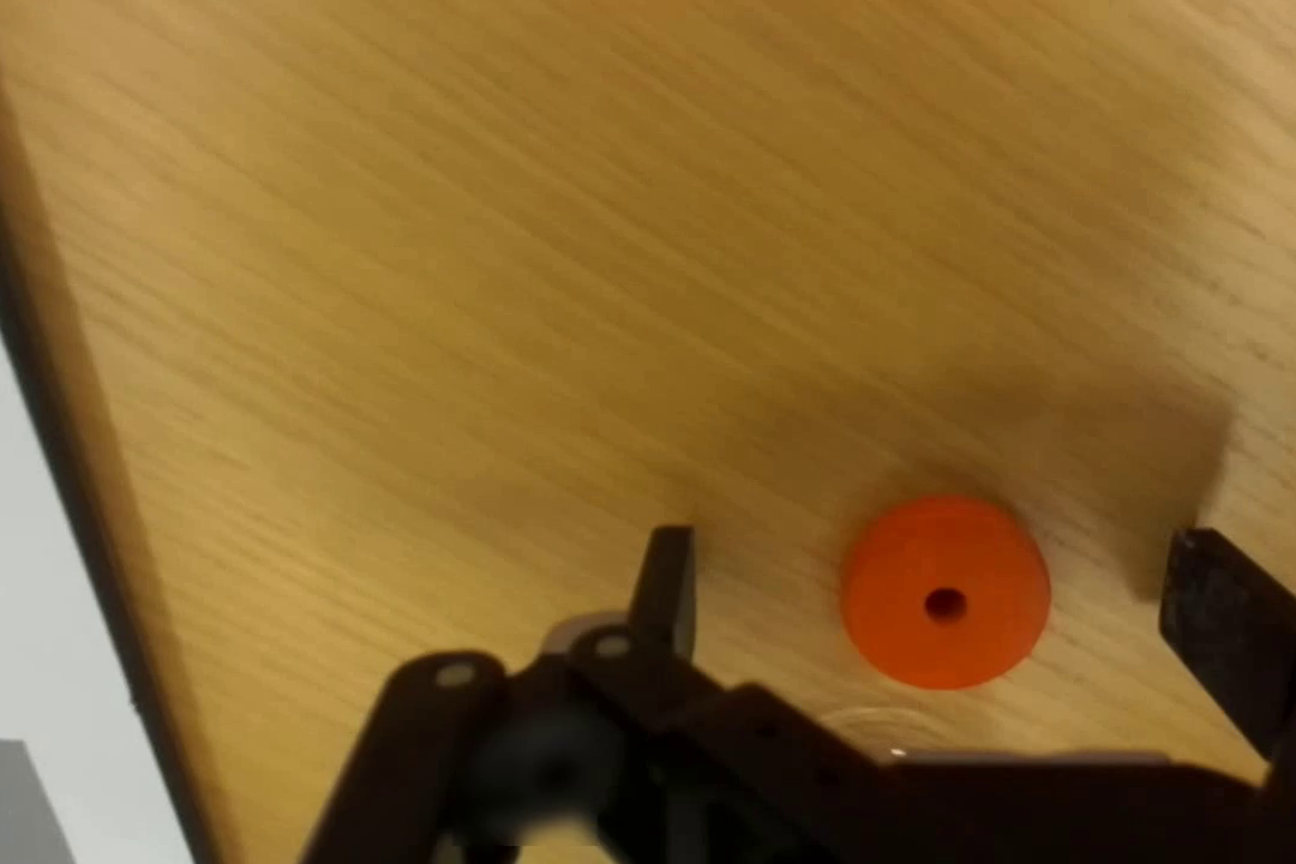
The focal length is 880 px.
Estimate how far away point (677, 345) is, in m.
0.15
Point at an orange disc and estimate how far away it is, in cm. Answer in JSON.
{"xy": [947, 586], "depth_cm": 15.3}
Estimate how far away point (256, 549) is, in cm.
16.5
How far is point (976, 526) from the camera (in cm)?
15.0
